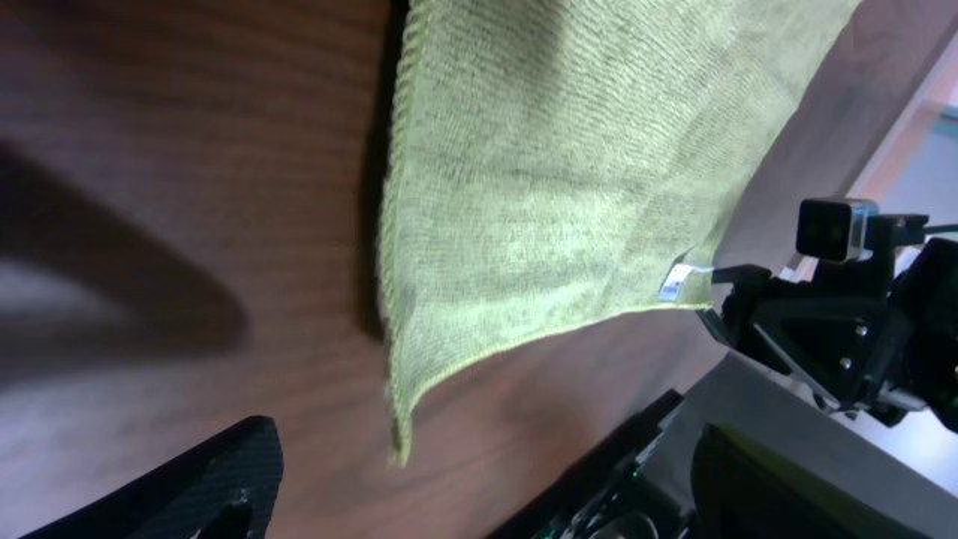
> Which way is the cloth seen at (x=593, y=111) from the gripper, left or right? Answer in a sentence.
The lateral correction needed for the cloth is to the right.
> How far ahead of the fingertips, along the gripper's axis, is the cloth? Answer in a sentence.
Along where the gripper points, the separation between its tips and the cloth is 8.1 cm.
